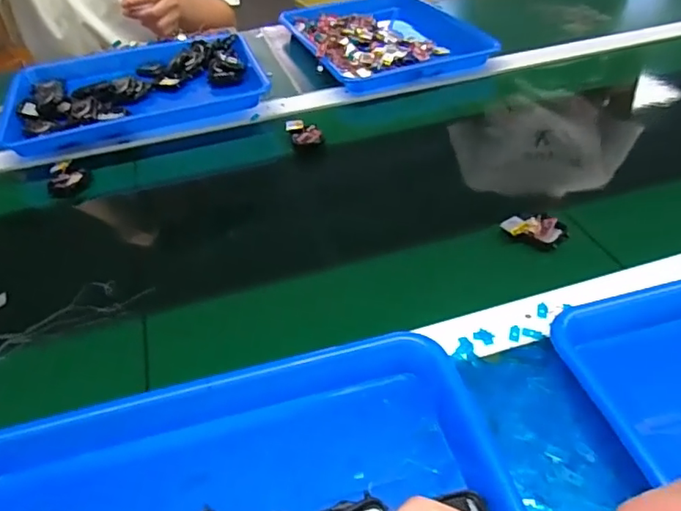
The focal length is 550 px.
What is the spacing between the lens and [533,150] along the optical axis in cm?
140.1

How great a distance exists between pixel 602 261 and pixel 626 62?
3.927ft

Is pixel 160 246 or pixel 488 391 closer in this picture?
pixel 488 391

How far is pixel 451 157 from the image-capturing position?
1485 mm

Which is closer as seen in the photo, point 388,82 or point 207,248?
point 388,82

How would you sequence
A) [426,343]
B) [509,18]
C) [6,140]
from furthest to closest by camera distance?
1. [509,18]
2. [6,140]
3. [426,343]

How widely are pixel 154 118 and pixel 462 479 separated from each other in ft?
1.779

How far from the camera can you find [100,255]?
1053mm

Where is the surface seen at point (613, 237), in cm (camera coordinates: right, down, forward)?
(44.6, -2.9, 89.9)

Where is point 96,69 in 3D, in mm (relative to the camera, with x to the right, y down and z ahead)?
(-360, -274, 808)

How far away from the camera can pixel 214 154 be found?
710 millimetres

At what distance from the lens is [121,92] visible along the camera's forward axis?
722mm

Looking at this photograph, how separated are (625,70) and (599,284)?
1.254 m

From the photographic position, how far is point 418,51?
79.4cm

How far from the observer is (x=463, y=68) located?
0.769 metres

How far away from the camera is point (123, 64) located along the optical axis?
813mm

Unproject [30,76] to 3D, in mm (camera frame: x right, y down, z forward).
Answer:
(-431, -249, 763)

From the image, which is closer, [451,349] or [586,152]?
[451,349]

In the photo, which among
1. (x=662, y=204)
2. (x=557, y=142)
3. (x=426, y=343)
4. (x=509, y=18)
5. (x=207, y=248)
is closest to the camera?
(x=426, y=343)

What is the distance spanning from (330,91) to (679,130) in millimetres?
1558

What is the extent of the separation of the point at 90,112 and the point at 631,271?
629 mm

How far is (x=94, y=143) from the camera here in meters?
0.651

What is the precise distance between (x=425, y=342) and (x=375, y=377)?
4.4 centimetres
